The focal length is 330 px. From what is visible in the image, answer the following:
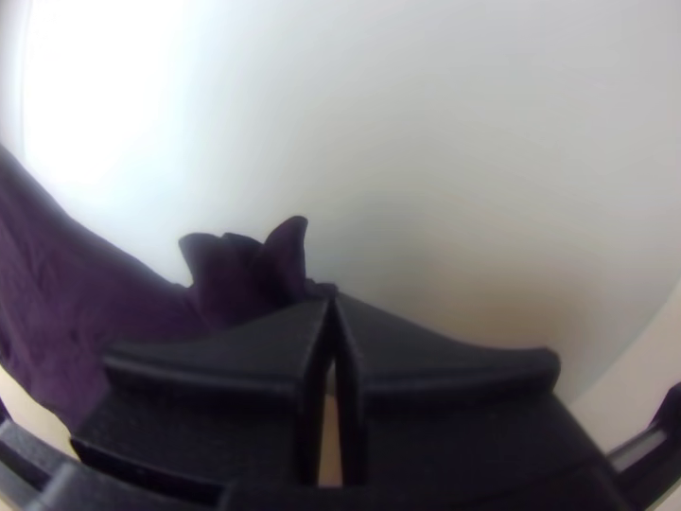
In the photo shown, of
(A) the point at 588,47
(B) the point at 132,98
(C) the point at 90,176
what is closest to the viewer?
(A) the point at 588,47

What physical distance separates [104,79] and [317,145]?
491mm

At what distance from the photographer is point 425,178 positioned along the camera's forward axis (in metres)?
0.433

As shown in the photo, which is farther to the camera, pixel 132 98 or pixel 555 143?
pixel 132 98

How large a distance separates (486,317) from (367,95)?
417 mm

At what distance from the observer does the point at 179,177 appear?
52.8 centimetres

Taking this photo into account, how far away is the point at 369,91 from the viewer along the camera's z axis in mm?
390

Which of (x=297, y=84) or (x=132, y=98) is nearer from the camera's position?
(x=297, y=84)

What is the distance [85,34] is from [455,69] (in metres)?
0.756

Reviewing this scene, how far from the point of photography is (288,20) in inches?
14.16

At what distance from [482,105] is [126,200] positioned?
70.6 centimetres

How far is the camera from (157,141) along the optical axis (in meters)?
0.501

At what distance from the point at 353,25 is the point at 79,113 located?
0.648 m

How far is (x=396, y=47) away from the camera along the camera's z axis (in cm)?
35.3

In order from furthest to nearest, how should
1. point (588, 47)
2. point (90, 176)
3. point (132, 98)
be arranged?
point (90, 176) → point (132, 98) → point (588, 47)

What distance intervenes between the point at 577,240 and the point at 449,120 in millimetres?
286

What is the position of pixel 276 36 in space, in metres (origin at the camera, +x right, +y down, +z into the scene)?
(-0.090, -0.304, 0.374)

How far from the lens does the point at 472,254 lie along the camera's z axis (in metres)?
0.475

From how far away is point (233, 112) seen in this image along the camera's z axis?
1.452ft

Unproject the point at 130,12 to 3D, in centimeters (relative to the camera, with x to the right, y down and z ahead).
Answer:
(-40.0, -44.0, 38.1)

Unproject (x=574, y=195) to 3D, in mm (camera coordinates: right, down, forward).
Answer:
(352, -78, 389)

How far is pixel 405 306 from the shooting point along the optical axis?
55.4cm

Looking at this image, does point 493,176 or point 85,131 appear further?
point 85,131
